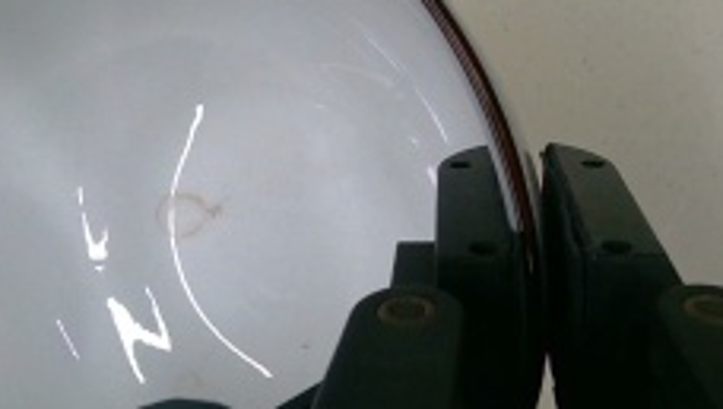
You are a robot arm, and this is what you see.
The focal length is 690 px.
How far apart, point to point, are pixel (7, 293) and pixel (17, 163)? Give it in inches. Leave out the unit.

1.4

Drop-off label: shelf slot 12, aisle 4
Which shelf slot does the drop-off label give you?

Slot 12

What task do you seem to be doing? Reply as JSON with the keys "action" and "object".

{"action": "gripping by the rim", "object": "white bowl or dish"}

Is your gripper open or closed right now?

Nearly closed, gripping a rim

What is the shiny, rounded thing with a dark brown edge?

It looks like a glossy white bowl or dish with a dark brown rim.

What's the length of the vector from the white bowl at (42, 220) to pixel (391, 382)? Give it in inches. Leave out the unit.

6.1

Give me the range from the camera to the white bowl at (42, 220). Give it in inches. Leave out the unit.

7.8

